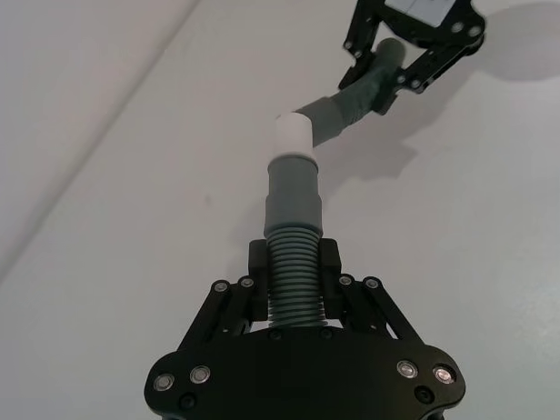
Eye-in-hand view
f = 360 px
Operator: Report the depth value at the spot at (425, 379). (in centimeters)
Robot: About 9.5 cm.
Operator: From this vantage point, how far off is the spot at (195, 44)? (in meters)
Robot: It's about 0.429 m away.
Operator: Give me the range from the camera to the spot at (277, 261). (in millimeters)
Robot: About 157 mm.
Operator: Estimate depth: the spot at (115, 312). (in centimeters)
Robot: Depth: 31.0 cm.
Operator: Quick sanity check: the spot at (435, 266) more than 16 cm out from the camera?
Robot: Yes.
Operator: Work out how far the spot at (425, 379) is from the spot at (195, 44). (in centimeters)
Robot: I'd say 43.8 cm.
